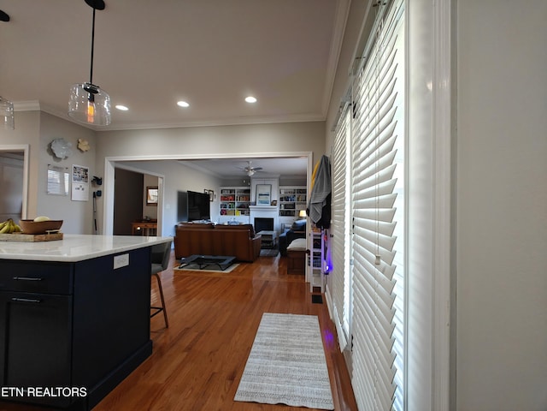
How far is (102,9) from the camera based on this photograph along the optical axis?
1.78 meters

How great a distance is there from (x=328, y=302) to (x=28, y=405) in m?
2.42

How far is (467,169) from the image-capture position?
460 millimetres

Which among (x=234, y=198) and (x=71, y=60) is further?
(x=234, y=198)

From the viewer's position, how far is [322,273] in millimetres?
3168

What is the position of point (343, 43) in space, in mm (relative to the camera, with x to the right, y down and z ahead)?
(569, -1322, 1896)

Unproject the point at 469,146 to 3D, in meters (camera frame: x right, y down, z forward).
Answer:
(0.39, -0.12, 0.46)

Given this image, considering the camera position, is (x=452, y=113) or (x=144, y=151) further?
(x=144, y=151)

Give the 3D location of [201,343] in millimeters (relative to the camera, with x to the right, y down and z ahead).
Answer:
(-613, 1172, 1973)

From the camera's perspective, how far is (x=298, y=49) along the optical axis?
2199 mm

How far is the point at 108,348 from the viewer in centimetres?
147

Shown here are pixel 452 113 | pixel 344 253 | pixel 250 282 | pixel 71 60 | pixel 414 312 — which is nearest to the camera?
pixel 452 113

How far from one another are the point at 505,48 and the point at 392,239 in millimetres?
529

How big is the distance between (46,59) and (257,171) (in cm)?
631

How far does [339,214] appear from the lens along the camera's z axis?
6.50 ft

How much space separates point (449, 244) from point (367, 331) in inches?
28.9

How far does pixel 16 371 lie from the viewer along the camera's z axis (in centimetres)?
132

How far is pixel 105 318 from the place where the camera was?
4.77ft

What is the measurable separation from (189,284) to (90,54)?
3014mm

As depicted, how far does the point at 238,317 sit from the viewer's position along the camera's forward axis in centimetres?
246

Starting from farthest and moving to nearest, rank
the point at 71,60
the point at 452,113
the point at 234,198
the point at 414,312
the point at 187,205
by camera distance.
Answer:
the point at 234,198 → the point at 187,205 → the point at 71,60 → the point at 414,312 → the point at 452,113

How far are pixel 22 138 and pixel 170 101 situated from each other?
2315mm

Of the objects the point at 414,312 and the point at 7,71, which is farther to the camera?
the point at 7,71
